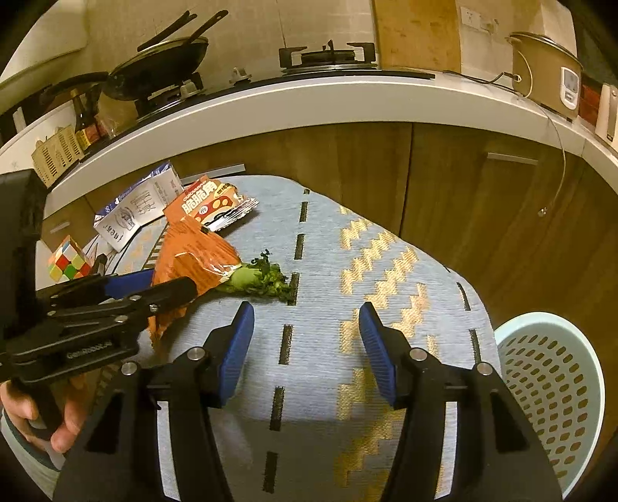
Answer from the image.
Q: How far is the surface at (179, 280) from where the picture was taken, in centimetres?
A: Roughly 14.2 centimetres from the viewpoint.
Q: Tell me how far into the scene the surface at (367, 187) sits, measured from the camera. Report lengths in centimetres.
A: 33.5 centimetres.
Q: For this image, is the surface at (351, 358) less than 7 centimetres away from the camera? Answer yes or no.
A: no
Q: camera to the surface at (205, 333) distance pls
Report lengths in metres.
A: It's roughly 0.151 metres from the lens.
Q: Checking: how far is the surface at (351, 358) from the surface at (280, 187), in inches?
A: Roughly 7.4 inches.
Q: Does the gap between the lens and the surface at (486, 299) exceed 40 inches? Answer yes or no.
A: no
